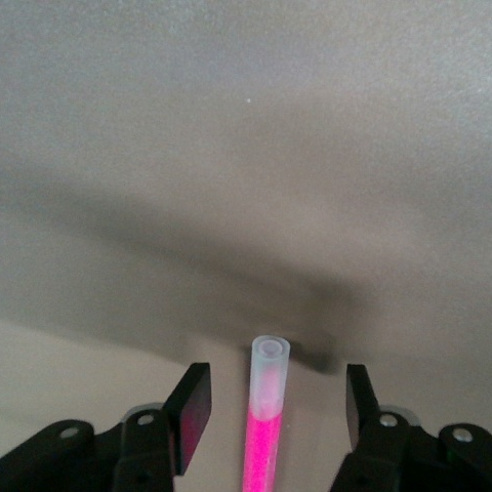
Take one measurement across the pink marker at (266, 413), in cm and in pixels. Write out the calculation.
Real size ≈ 1.5 cm
Opposite edges: (247, 412), (282, 415)
Size in the image = sqrt((282 - 247)^2 + (415 - 412)^2) = 35 px
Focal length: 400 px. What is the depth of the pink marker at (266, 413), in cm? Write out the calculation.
Distance = focal length * real size / size in the image = 400 * 1.5 / 35 = 17.1 cm
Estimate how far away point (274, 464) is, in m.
0.195
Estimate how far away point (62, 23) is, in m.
0.120
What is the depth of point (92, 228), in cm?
15.0
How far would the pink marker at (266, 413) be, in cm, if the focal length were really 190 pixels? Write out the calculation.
Distance = focal length * real size / size in the image = 190 * 1.5 / 35 = 8.1 cm
